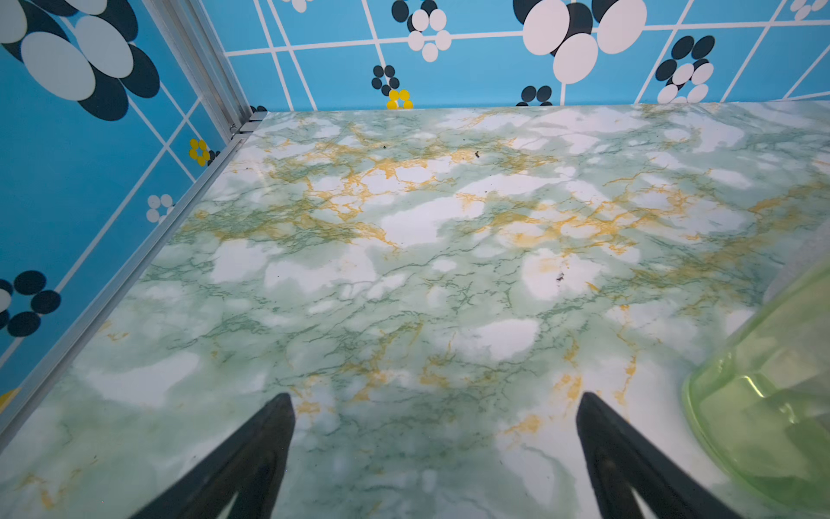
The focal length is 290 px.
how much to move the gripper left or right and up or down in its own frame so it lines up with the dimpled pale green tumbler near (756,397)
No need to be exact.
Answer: right 142mm, down 25mm
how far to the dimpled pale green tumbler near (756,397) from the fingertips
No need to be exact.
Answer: 146mm
